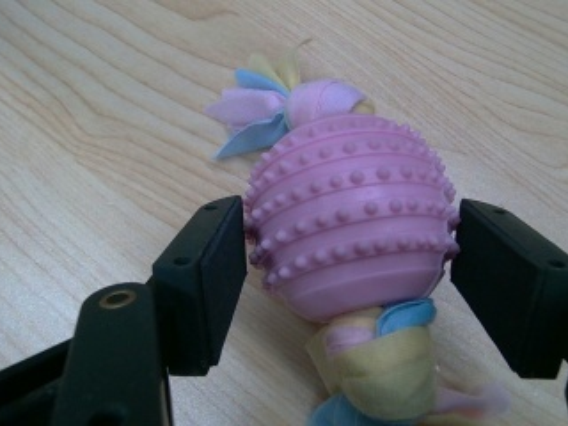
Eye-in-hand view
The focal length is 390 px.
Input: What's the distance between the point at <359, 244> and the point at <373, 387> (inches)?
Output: 1.0 inches
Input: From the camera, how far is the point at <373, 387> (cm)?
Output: 6.9 centimeters
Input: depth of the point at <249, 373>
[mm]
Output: 124 millimeters
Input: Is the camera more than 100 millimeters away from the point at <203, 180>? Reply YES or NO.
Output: YES
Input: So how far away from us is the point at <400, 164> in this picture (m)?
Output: 0.073 meters
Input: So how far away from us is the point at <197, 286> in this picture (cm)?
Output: 7.0 centimeters
